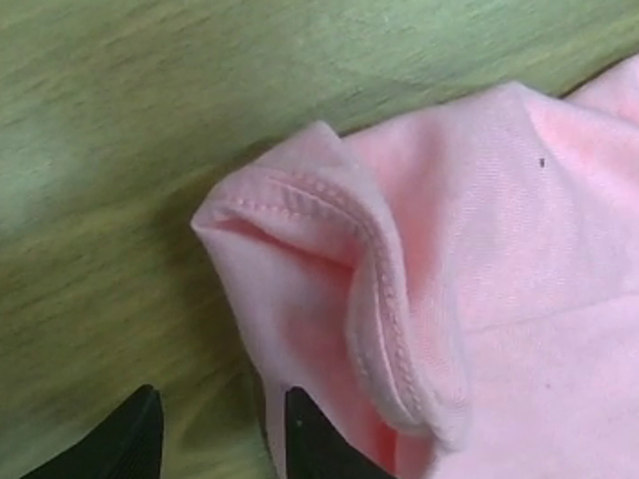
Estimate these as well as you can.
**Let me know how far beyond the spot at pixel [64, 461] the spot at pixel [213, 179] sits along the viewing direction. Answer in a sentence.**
I'd say 0.068 m.

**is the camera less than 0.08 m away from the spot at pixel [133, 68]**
no

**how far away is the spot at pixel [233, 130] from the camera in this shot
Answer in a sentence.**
The depth is 0.163 m.

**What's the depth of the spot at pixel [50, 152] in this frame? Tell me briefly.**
Around 0.153 m.

